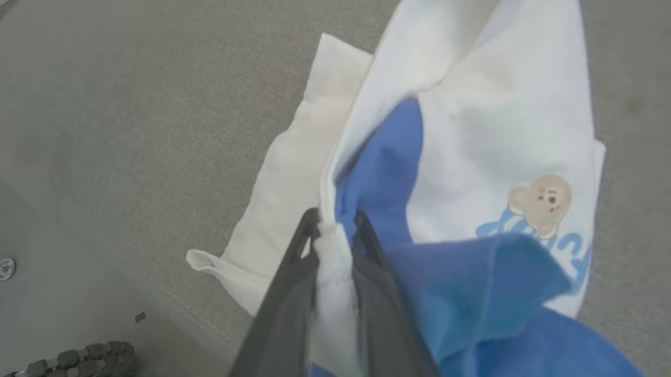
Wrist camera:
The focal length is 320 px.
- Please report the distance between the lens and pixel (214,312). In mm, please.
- Approximately 213 millimetres.
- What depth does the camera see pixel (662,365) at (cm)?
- Approximately 15.9 centimetres.
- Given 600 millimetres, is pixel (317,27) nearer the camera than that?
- Yes.
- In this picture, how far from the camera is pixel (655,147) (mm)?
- Approximately 190 millimetres.
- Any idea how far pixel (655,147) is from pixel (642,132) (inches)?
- Approximately 0.4 inches.
